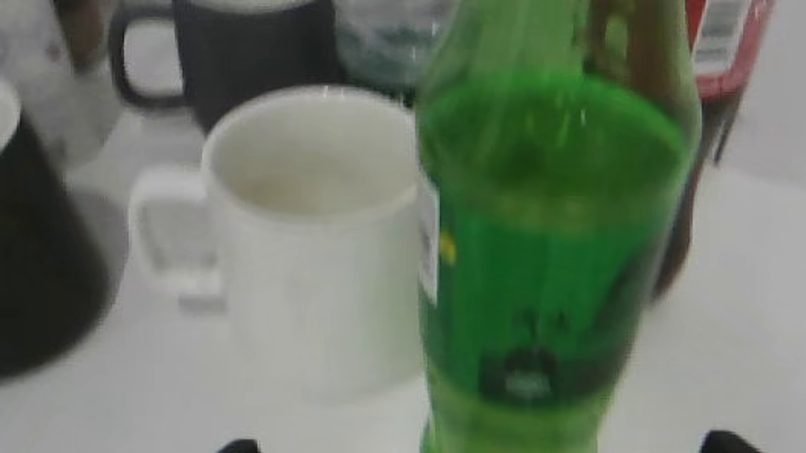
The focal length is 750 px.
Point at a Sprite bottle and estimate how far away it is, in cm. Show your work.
Pixel: (538, 293)
Endpoints: (422, 276), (655, 276)
Apparent size = 655 − 422 = 233 px
True size ≈ 5.0 cm
Distance from the camera = focal length × true size / apparent size = 750 × 5.0 / 233 = 16.1 cm
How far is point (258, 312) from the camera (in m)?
0.26
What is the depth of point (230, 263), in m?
0.25
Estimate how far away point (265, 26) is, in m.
0.32
